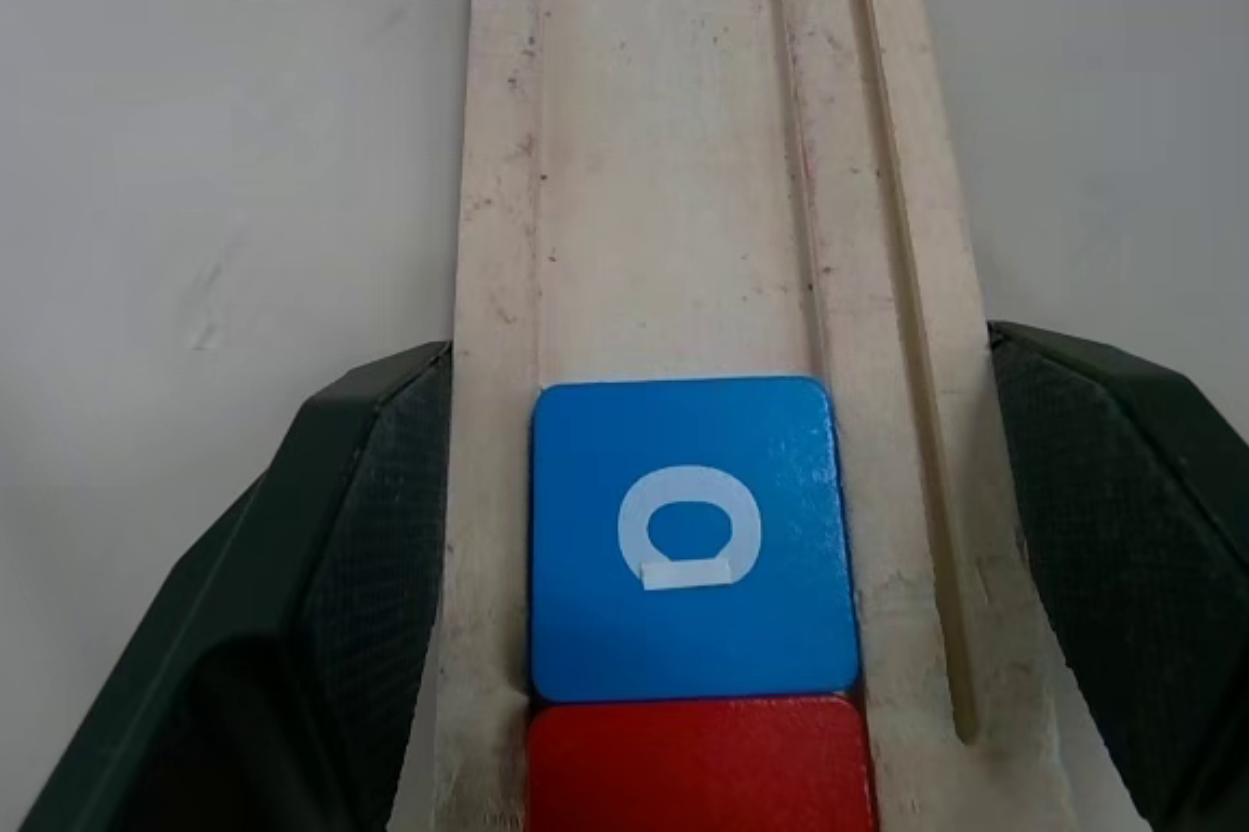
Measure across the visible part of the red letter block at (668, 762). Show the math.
Real span ≈ 3.1 cm
Opposite edges: (528, 762), (863, 762)
Apparent span = 863 − 528 = 335 px
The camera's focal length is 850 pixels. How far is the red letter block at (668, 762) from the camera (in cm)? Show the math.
Depth = focal length × real span / apparent span = 850 × 3.1 / 335 = 7.9 cm
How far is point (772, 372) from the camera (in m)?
0.100
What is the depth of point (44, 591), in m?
0.095
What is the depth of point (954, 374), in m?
0.097
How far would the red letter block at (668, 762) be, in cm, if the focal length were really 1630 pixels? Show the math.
Depth = focal length × real span / apparent span = 1630 × 3.1 / 335 = 15.1 cm
